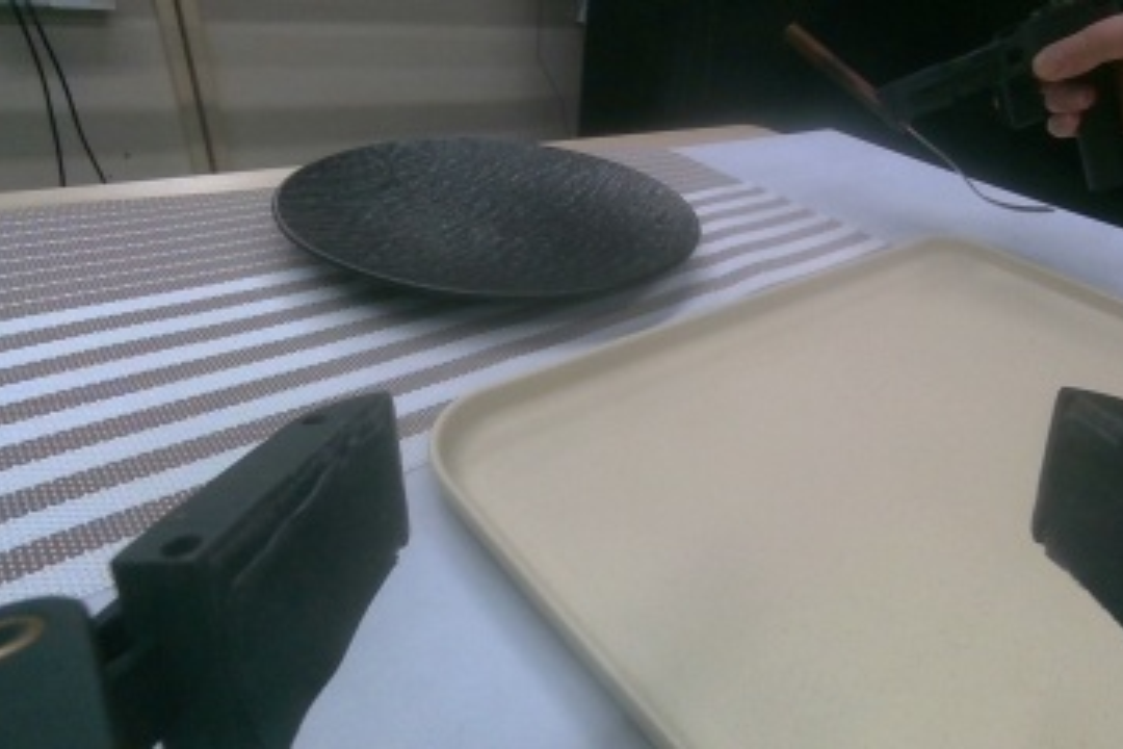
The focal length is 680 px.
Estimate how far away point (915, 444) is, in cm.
26.0
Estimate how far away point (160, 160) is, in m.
1.24
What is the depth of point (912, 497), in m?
0.23
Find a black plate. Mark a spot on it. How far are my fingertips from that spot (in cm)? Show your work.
Where the fingertips would meet: pixel (710, 420), depth ≈ 11.4 cm
Black plate: pixel (460, 216), depth ≈ 36.3 cm
Ahead = object depth - fingertip depth = 36.3 - 11.4 = 24.9 cm
Right of the fingertips ≈ -11.3 cm
Down from the fingertips ≈ -9.2 cm
Straight-line distance = √(ahead² + right² + down²) = √(24.9² + (-11.3)² + (-9.2)²) = 28.9 cm
